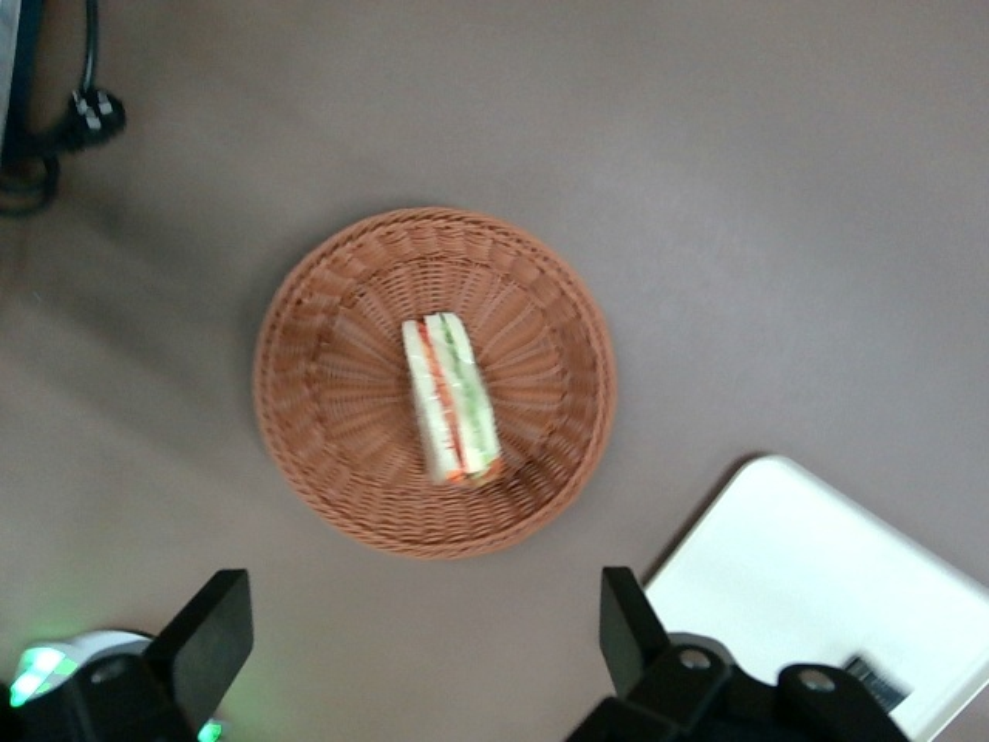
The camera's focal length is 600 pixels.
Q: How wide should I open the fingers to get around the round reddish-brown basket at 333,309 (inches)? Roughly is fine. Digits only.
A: 11
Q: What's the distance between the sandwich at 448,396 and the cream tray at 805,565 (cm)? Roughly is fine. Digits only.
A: 41
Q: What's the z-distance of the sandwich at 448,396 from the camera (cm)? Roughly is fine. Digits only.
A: 45
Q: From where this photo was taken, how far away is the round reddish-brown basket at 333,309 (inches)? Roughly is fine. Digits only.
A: 20
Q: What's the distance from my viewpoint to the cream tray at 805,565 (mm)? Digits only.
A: 599
